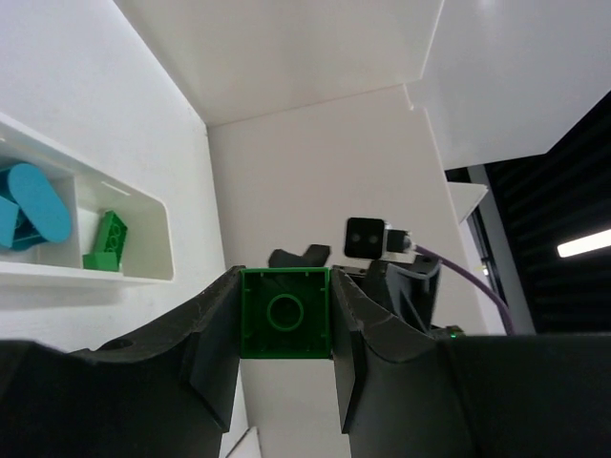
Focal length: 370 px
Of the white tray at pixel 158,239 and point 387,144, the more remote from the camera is point 387,144.
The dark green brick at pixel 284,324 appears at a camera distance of thirteen centimetres.
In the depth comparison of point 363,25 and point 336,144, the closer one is point 363,25.
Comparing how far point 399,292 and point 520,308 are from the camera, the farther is point 520,308.
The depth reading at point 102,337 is thirty-seven centimetres.
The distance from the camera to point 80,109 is forty centimetres.
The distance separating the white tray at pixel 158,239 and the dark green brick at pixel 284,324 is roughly thirty-four centimetres.
